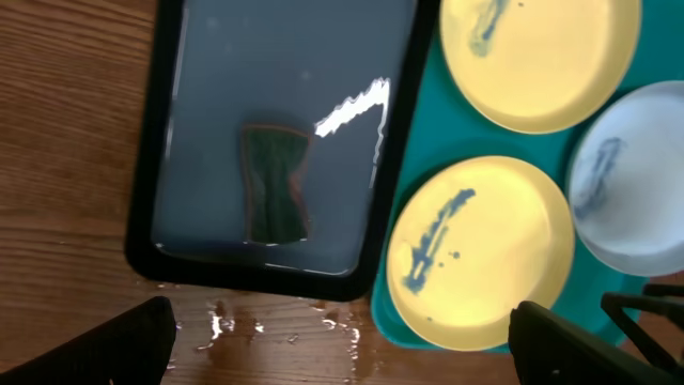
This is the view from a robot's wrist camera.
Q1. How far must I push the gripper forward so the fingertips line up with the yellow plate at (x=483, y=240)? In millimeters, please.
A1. 209 millimeters

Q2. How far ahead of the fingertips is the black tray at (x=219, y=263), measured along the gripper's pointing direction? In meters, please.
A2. 0.165 meters

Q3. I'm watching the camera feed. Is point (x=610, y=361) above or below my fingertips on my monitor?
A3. below

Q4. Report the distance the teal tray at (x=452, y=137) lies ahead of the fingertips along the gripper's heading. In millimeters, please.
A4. 232 millimeters

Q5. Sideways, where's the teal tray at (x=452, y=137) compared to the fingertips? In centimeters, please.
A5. 9.8 centimeters to the right

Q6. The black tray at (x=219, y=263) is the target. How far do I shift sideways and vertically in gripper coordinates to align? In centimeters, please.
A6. 10.4 centimeters to the left, 10.9 centimeters down

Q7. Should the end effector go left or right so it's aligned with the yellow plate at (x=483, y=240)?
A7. right

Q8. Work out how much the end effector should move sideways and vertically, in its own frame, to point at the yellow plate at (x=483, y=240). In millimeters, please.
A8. 135 millimeters to the right, 114 millimeters down

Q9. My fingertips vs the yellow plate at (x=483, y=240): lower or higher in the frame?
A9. lower

